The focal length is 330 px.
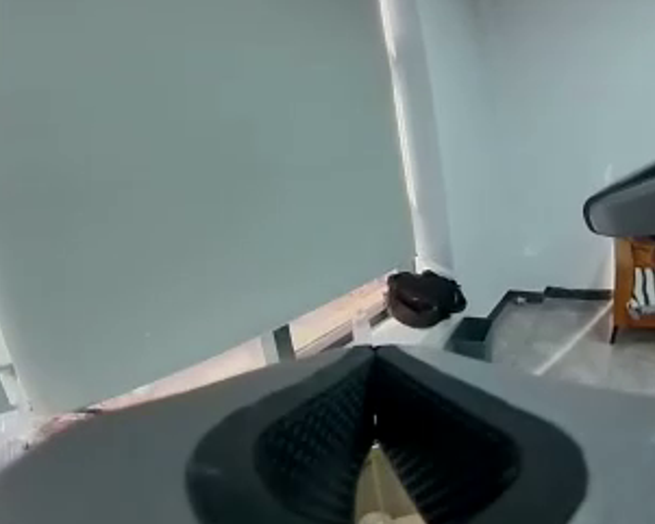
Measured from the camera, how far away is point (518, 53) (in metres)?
1.849

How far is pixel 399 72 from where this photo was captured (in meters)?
1.547

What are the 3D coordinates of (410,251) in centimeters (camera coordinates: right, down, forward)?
(45.1, -5.2, 177.9)

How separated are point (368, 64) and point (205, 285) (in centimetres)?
125.9

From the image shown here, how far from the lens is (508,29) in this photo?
5.989 feet

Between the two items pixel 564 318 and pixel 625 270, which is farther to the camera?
pixel 564 318

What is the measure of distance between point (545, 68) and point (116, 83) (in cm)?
255.0

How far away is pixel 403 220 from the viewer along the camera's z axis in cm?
171.5

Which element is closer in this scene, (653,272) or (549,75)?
(653,272)

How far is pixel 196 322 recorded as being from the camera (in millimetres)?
1018

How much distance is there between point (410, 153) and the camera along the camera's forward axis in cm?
167.0

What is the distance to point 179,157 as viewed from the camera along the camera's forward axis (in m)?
0.914

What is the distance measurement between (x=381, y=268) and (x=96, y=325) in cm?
119.3

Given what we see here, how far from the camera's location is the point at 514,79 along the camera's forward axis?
194.1cm

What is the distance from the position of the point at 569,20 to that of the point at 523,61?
0.461 meters

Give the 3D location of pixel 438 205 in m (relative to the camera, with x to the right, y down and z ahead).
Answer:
(0.586, -0.288, 1.656)

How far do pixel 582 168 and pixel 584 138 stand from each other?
0.222m

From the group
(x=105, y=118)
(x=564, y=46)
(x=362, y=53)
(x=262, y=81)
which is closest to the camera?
(x=105, y=118)

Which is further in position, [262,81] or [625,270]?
[625,270]

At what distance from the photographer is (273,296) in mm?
1203

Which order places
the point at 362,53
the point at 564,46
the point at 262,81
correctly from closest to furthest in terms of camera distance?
the point at 262,81 → the point at 362,53 → the point at 564,46

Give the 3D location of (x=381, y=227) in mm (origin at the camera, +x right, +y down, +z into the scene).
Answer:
(264, -166, 1589)

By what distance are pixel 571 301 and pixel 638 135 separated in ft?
4.359
